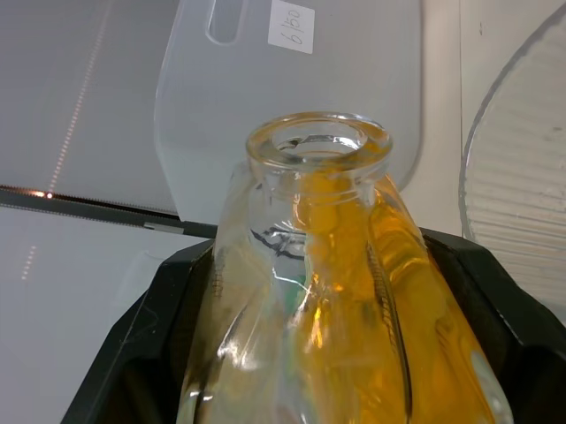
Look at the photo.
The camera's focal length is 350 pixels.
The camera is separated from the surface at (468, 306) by 0.068 metres.
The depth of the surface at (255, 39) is 0.305 metres.
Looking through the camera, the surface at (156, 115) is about 0.284 metres away.
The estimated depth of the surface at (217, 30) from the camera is 0.301 metres.
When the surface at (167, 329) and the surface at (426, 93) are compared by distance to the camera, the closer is the surface at (167, 329).
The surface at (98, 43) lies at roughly 0.762 metres from the camera.
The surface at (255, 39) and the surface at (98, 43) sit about 0.634 metres from each other.
